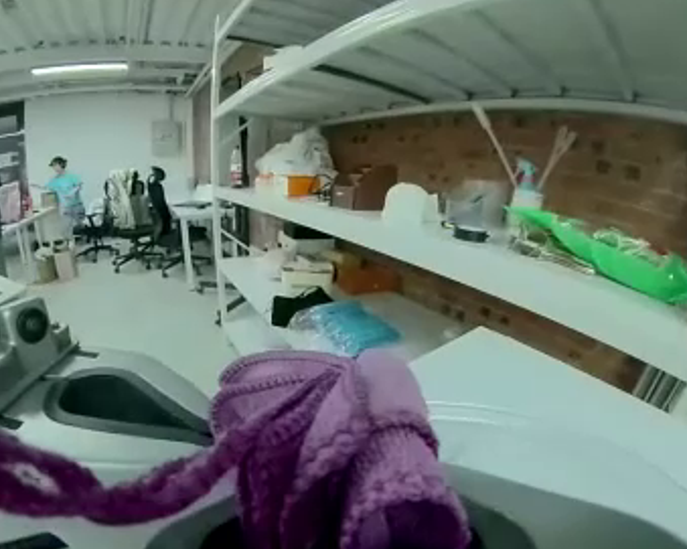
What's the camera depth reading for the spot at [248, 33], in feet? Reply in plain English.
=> It's 4.3 ft away.
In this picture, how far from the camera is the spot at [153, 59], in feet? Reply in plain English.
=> 10.9 ft from the camera.
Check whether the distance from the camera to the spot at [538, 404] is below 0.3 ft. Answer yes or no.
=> No.
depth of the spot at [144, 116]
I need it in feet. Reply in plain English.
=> Its depth is about 14.9 ft.
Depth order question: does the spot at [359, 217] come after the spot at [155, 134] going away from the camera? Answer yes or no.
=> No.
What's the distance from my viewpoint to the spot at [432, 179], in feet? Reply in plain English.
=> Around 4.1 ft.
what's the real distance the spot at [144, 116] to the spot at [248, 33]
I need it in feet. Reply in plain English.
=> About 15.2 ft, straight-line.
